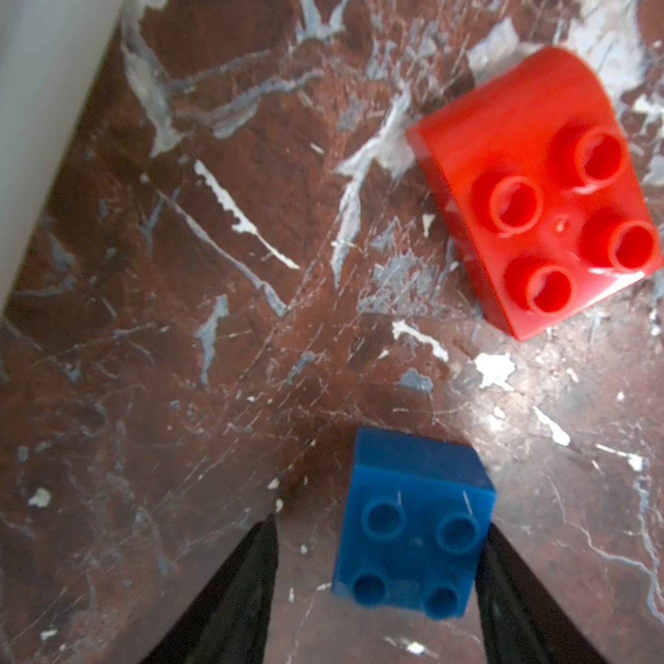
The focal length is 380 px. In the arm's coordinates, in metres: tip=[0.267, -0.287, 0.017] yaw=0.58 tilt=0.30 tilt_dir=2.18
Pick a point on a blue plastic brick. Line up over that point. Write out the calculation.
Blue plastic brick: at (419, 508)
Going straight down, the gripper lands at: (372, 545)
Error right in the picture ≈ 0.010 m
Error up in the picture ≈ 0.016 m
Picture right, in the arm's axes = (cos(yaw), sin(yaw)) = (cos(0.58), sin(0.58)) = (0.836, 0.548)
Picture up, in the arm's axes = (-sin(yaw), cos(yaw)) = (-0.548, 0.836)
Move = error right × picture right + error up × picture up = 0.010 × (0.836, 0.548) + 0.016 × (-0.548, 0.836) = (0.000, 0.019) m
Goal = tip + move = (0.267, -0.287) + (0.000, 0.019) = (0.267, -0.268) m
Distance to move = √(0.000² + 0.019²) = 0.019 m
Lined up before the move (within 0.02 m)? 0.019 < 0.02, so yes
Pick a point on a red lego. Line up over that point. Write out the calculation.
Red lego: at (522, 150)
Going straight down, the gripper lands at: (372, 545)
Error right in the picture ≈ 0.029 m
Error up in the picture ≈ 0.084 m
Picture right, in the arm's axes = (cos(yaw), sin(yaw)) = (cos(0.58), sin(0.58)) = (0.836, 0.548)
Picture up, in the arm's axes = (-sin(yaw), cos(yaw)) = (-0.548, 0.836)
Move = error right × picture right + error up × picture up = 0.029 × (0.836, 0.548) + 0.084 × (-0.548, 0.836) = (-0.022, 0.086) m
Goal = tip + move = (0.267, -0.287) + (-0.022, 0.086) = (0.245, -0.201) m
Distance to move = √((-0.022)² + 0.086²) = 0.089 m
Lined up before the move (within 0.02 m)? 0.089 ≥ 0.02, so no
